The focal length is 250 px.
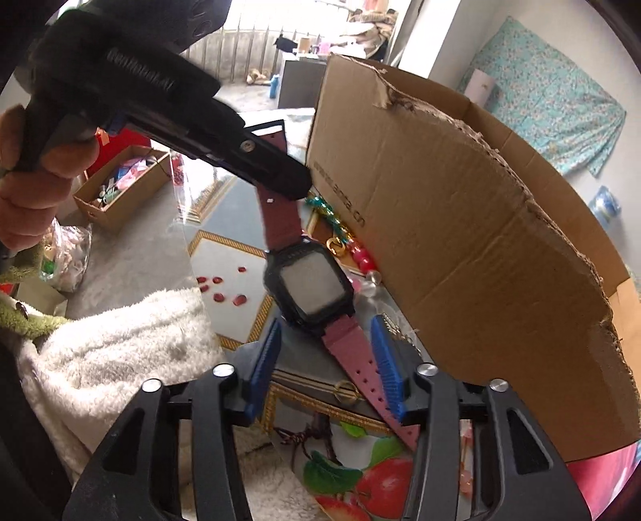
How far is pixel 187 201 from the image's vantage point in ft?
0.536

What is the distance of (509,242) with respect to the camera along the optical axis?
0.086 m

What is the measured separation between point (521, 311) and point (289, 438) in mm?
129

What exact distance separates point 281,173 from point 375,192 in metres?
0.064

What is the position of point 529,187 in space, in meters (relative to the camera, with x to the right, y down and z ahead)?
(0.241, -0.091, 0.209)

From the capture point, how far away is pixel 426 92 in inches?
8.64

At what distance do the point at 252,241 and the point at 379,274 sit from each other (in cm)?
8.9

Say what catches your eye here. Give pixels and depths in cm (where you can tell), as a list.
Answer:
- white fluffy towel (120, 344)
- watch (309, 290): 13.2 cm

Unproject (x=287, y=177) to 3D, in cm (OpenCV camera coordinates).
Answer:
(-2.1, -4.4, 12.1)

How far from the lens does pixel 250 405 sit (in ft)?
0.208

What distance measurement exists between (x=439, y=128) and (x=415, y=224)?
2.21 inches

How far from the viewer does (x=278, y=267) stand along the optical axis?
0.438ft

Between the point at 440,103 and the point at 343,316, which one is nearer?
the point at 343,316

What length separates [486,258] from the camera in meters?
0.099

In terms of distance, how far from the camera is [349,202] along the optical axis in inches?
7.05

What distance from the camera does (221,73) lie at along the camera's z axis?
164.5cm

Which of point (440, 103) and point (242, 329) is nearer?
point (242, 329)

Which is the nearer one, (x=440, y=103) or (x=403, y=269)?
(x=403, y=269)
